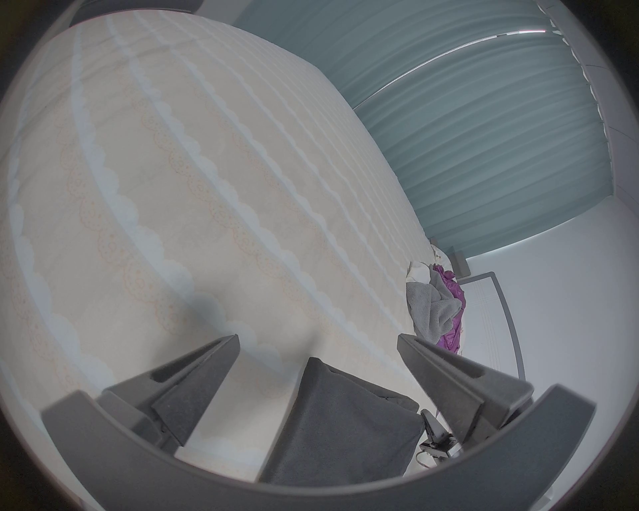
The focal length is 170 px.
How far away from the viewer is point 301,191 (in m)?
0.206

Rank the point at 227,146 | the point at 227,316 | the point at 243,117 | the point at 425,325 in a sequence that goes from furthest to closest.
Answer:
the point at 425,325, the point at 243,117, the point at 227,146, the point at 227,316

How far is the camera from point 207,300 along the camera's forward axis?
0.100m

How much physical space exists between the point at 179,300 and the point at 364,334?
8.24 inches

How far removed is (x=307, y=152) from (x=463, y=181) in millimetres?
1481

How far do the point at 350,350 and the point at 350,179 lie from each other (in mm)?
315

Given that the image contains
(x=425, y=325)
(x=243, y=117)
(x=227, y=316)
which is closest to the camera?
(x=227, y=316)

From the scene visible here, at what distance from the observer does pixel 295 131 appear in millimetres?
246

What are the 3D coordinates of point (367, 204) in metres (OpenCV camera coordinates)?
(0.107, -0.114, 0.366)

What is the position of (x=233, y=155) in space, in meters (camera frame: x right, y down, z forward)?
(-0.085, -0.100, 0.146)

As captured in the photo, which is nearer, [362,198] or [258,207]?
[258,207]

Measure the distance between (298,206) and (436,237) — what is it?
1698mm

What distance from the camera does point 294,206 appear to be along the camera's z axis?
18.9 centimetres

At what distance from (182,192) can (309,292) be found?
13.9 centimetres

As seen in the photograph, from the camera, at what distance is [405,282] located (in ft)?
1.322

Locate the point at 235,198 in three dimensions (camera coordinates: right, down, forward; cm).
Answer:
(-7.3, -5.0, 13.7)

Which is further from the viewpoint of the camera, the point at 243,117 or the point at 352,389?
the point at 243,117

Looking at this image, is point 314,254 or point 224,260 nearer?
point 224,260

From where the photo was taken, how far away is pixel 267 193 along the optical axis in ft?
0.543

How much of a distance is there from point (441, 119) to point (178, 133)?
5.048 ft

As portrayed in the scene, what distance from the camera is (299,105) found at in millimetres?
295

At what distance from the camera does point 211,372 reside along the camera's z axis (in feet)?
0.199

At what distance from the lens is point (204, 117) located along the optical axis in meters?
0.128
